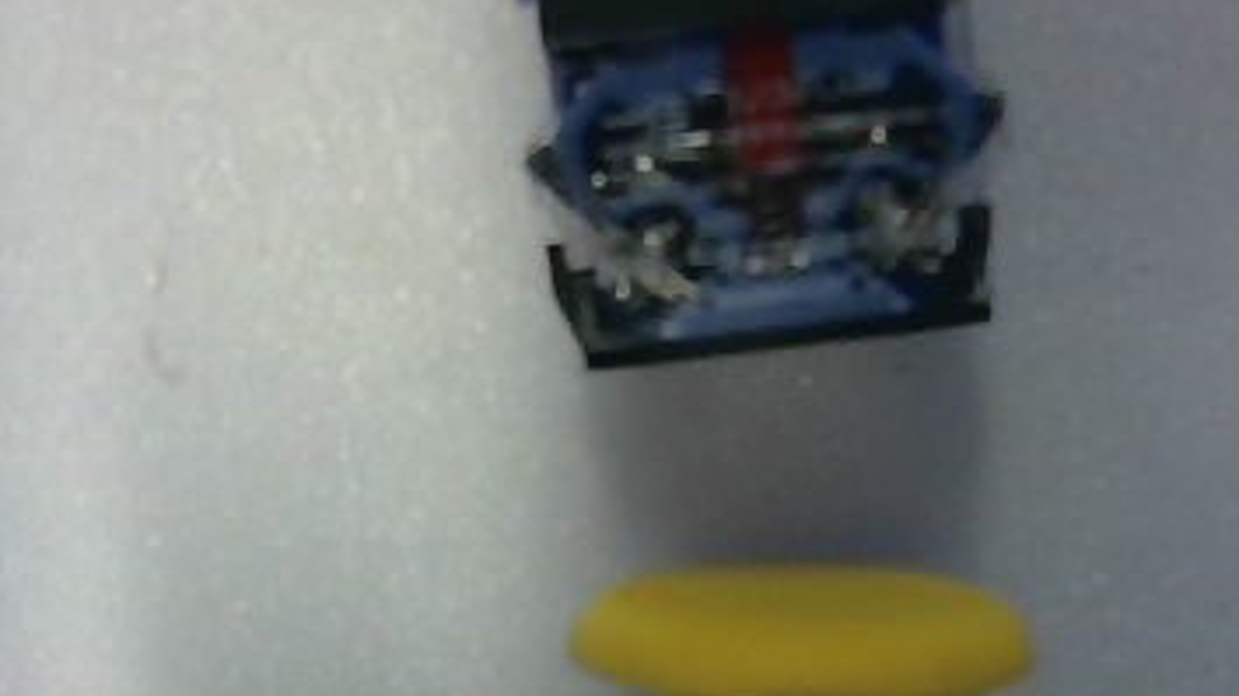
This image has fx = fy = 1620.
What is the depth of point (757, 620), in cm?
14.8
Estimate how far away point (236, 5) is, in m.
0.179
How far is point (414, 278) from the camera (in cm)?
18.2
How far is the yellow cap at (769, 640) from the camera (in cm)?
15.3
